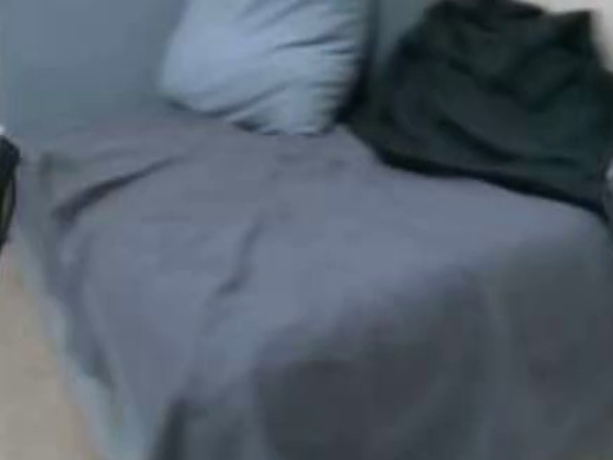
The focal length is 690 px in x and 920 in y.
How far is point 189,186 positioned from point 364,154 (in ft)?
0.918

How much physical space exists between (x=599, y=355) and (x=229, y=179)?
0.490 m

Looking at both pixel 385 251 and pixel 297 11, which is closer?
pixel 385 251

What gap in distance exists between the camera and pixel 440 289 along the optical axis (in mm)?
673

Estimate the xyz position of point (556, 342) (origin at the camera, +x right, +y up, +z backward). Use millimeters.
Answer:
(265, -89, -758)

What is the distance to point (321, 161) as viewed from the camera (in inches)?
40.75

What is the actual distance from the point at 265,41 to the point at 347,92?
0.170 m

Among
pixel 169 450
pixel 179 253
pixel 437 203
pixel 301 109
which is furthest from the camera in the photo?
pixel 301 109

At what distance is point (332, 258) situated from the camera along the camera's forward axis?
27.22 inches

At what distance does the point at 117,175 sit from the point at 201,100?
42.0cm

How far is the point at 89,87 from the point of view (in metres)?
1.706

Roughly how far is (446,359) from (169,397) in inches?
10.38

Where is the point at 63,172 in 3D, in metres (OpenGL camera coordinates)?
(-0.356, 0.063, -0.993)

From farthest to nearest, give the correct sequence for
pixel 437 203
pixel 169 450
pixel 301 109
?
pixel 301 109 > pixel 437 203 > pixel 169 450

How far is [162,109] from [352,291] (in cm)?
97.4

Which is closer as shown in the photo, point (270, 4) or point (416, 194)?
point (416, 194)

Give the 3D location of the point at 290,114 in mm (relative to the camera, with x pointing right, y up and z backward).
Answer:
(-29, 152, -1208)

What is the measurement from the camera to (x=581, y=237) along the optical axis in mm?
779

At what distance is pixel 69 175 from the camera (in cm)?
97.5

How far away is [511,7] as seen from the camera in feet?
3.671

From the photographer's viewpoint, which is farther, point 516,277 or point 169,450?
point 516,277

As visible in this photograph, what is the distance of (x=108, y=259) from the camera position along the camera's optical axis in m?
0.743

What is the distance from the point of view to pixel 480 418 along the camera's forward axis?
2.314 ft
